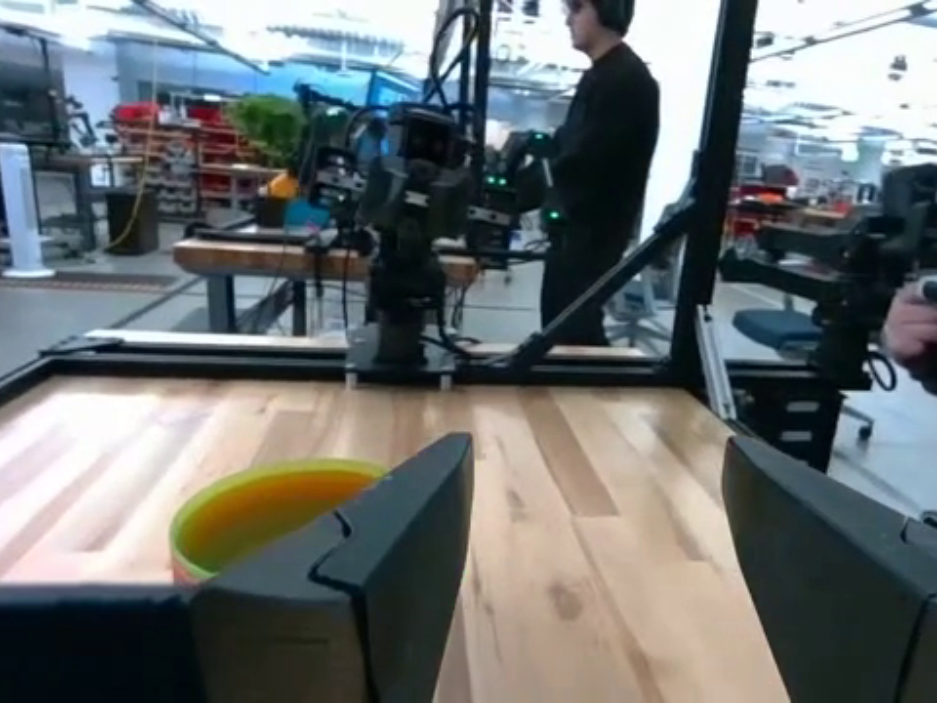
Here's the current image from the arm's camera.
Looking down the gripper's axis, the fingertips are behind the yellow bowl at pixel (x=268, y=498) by 18.3 centimetres.
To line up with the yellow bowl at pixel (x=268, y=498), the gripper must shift left.
